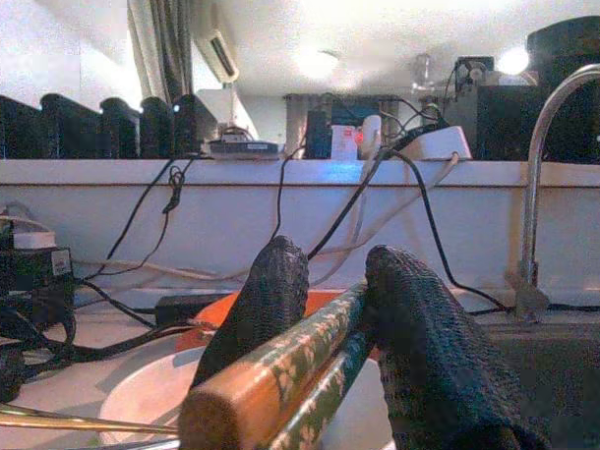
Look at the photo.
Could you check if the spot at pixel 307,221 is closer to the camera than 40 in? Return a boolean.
True

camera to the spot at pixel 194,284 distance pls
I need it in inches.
24 in.

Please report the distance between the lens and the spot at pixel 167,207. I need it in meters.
0.54 m.

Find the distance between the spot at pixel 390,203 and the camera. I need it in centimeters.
59 cm.

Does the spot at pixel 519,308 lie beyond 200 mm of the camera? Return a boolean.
True

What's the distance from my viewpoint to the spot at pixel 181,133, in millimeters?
636 mm.

